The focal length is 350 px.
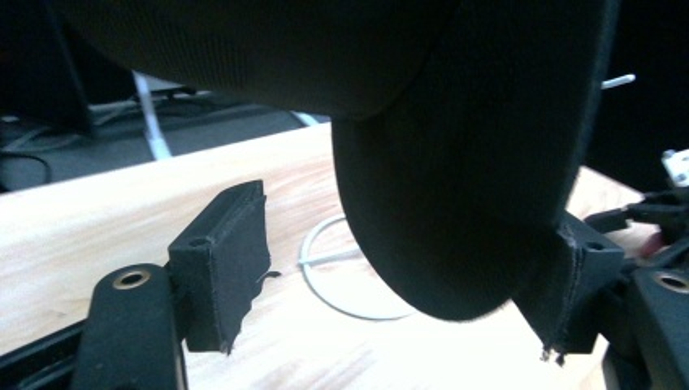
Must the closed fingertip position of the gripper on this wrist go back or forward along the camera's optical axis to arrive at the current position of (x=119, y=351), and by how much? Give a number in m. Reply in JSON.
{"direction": "back", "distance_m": 0.060}

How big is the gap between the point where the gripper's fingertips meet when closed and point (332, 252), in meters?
0.24

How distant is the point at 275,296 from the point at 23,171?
163.2cm

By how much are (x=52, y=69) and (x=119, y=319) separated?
164.5 centimetres

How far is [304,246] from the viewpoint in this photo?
0.35 m

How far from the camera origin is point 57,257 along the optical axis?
0.32 metres

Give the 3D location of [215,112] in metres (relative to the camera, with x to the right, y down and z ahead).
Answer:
(-0.714, -0.456, 1.943)

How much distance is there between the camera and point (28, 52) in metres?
1.27

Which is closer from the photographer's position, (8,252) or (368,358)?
(368,358)

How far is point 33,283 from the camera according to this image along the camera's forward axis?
29.6 cm

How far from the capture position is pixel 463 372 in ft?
0.87

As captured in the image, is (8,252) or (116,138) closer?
(8,252)

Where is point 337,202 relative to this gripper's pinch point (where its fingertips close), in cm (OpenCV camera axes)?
(-1.8, 0.1, 30.6)

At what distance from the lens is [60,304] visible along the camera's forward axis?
281 mm

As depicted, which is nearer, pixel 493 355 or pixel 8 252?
pixel 493 355

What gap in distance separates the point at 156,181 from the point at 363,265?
271 millimetres

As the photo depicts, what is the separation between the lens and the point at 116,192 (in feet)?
1.31

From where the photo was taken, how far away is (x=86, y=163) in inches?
57.82

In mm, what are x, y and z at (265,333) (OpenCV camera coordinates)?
(-62, 109, 277)

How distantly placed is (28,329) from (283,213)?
0.750ft

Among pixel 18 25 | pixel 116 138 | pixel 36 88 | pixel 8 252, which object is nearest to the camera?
pixel 8 252

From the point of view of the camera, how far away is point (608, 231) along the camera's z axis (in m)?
0.40

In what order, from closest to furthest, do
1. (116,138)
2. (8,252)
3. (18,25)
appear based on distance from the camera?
1. (8,252)
2. (18,25)
3. (116,138)

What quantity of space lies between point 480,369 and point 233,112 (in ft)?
6.36

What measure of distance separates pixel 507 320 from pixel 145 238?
348mm

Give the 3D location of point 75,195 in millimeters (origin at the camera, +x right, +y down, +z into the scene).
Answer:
(-299, 0, 389)

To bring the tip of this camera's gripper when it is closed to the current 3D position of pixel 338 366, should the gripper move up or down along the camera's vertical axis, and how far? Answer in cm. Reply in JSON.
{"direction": "down", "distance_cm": 12.0}
